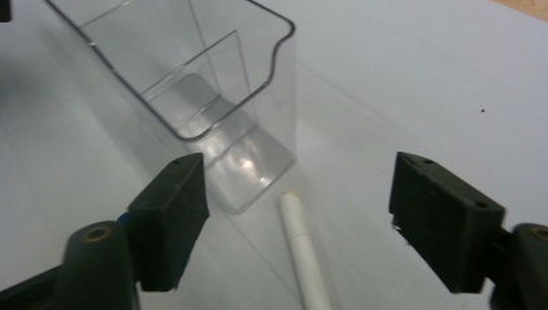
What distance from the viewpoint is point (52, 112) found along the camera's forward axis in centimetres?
23.8

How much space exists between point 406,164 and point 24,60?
0.353 meters

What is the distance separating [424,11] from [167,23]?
0.224 metres

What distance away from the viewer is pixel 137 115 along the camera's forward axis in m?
0.228

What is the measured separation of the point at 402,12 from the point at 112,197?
0.939 ft

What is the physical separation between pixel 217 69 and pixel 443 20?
8.66 inches

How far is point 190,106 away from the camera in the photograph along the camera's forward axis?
0.228 m

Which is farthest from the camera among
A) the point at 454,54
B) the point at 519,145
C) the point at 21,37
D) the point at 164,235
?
the point at 21,37

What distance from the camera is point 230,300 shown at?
15.5 cm

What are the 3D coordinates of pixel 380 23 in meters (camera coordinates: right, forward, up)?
(0.096, 0.258, 0.119)

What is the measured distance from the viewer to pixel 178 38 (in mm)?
213

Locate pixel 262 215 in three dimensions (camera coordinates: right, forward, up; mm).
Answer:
(-7, 177, -38)

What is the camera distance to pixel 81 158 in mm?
212

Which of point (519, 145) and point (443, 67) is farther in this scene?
point (443, 67)

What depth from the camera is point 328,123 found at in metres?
0.208

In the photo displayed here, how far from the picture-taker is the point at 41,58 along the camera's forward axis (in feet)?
0.903

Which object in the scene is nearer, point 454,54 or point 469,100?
point 469,100

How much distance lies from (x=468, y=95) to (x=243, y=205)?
0.593 ft

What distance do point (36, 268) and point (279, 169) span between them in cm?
16.1

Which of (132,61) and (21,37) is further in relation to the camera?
(21,37)

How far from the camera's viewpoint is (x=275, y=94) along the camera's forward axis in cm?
12.3

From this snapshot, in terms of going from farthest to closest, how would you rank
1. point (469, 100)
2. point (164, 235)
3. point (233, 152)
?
point (469, 100)
point (233, 152)
point (164, 235)

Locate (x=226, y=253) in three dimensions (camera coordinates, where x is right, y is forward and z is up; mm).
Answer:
(-28, 168, -58)
